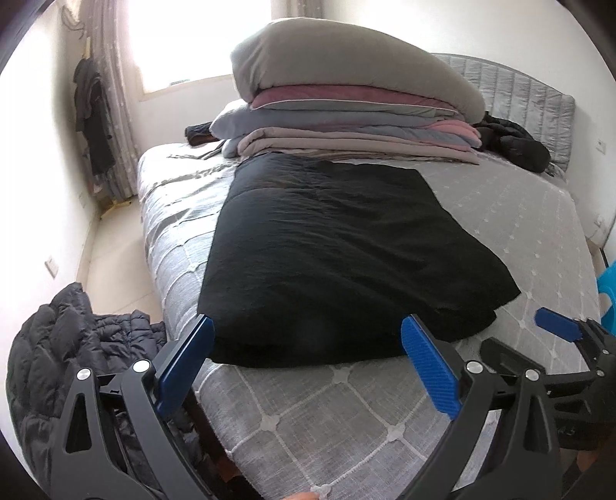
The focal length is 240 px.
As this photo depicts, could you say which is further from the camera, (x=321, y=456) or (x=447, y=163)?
(x=447, y=163)

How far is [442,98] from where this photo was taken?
534mm

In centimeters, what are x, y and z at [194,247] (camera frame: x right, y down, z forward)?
(-16.7, -0.8, 33.4)

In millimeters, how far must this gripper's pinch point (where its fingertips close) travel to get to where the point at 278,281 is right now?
59

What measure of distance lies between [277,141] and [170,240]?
38.9 cm

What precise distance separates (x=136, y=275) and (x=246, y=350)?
1160 mm

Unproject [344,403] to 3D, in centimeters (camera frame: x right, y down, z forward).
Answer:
(3.3, 12.6, 16.8)

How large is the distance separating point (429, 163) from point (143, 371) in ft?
2.79

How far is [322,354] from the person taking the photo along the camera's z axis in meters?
0.18

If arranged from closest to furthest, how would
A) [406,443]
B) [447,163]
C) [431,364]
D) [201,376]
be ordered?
[431,364] → [406,443] → [201,376] → [447,163]

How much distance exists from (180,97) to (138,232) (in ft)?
3.89

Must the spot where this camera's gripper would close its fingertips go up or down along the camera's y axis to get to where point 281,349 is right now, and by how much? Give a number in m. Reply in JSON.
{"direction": "down", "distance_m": 0.043}

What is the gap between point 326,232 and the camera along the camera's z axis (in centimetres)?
23.1

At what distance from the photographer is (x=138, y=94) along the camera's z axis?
1.25 m

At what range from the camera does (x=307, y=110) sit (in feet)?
1.81

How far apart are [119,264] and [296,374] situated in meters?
1.38

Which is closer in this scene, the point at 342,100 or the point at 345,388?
the point at 345,388

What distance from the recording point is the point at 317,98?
0.53 m

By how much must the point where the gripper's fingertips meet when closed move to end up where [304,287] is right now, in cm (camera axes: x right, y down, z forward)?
(0.0, -0.8, 5.0)

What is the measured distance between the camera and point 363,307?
175mm

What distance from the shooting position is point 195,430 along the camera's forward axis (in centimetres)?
17.2

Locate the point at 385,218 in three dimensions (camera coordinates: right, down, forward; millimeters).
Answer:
(92, -39, 260)

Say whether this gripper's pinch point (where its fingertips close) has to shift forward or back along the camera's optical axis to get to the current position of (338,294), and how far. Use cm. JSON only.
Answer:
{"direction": "forward", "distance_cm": 4.9}

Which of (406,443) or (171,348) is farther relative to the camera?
(406,443)

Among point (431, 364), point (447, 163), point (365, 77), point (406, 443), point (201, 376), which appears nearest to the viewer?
point (431, 364)

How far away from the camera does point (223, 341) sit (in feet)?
0.56

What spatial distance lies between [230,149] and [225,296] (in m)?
0.69
